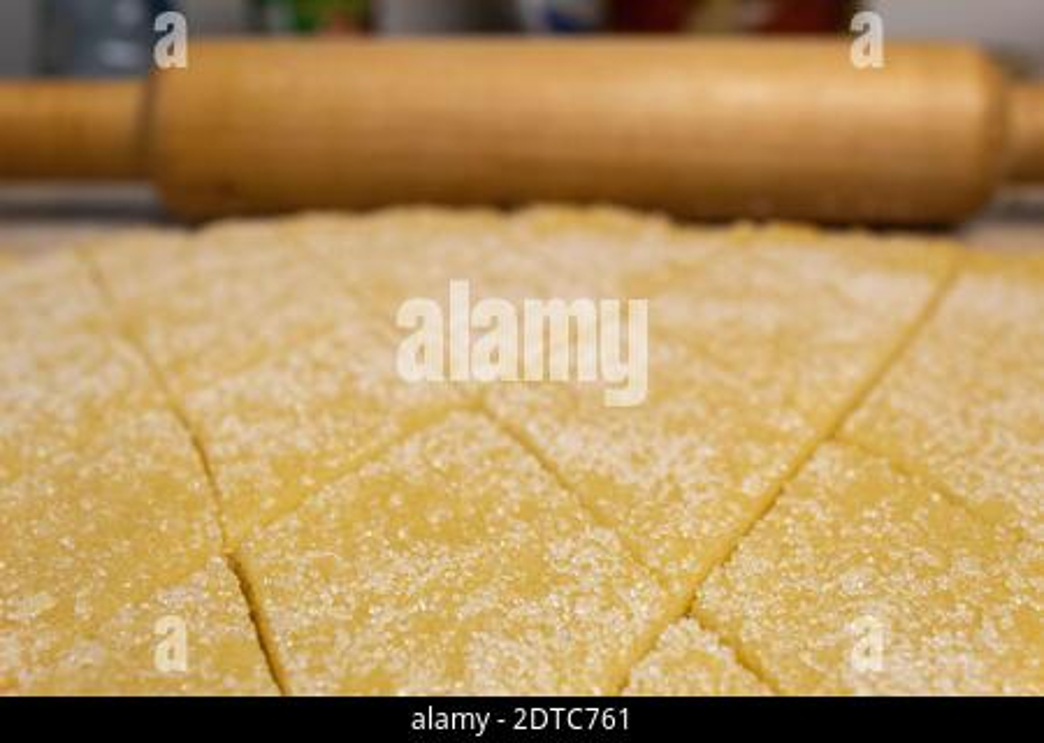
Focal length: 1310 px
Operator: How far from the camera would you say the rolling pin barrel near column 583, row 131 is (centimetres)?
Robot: 34.9 centimetres
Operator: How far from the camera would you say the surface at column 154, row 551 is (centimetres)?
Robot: 21.9 centimetres
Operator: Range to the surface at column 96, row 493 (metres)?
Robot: 0.231 metres
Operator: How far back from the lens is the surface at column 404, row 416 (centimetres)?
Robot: 24.9 centimetres
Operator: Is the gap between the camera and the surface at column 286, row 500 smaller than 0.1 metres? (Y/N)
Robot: N
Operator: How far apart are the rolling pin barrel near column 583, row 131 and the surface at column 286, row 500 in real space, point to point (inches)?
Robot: 6.2 inches
